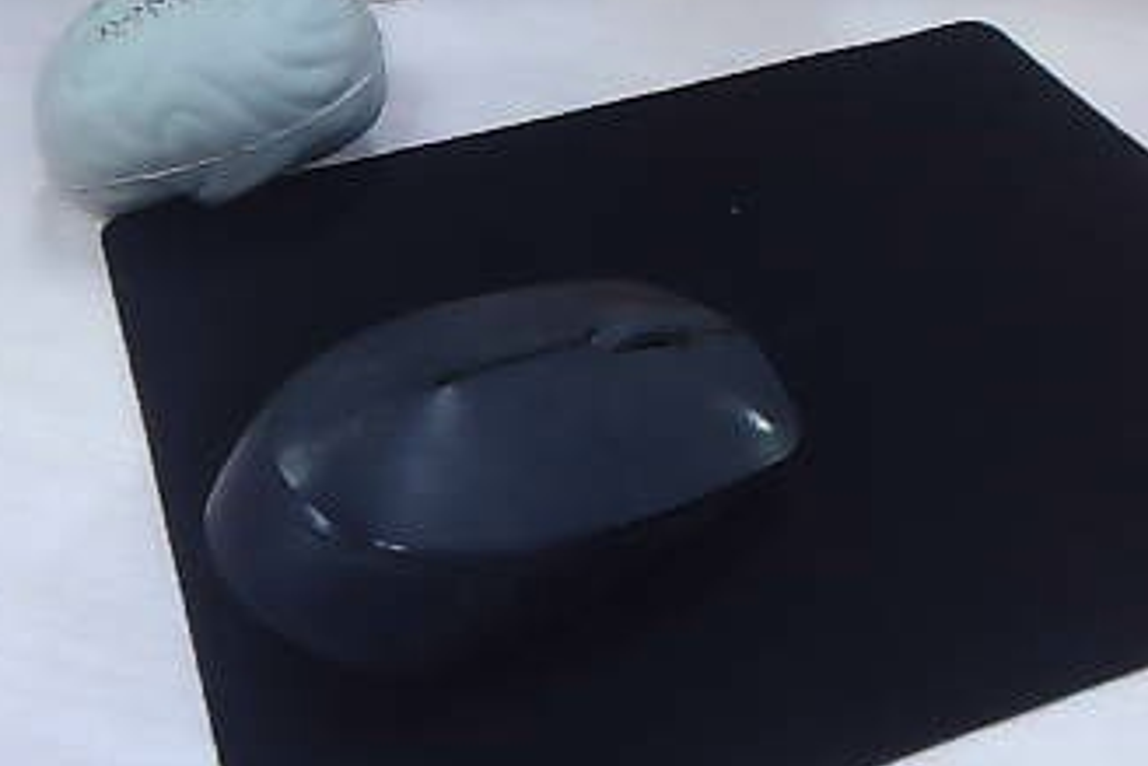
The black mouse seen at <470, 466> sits 243 mm from the camera.
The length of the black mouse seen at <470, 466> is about 96 mm.
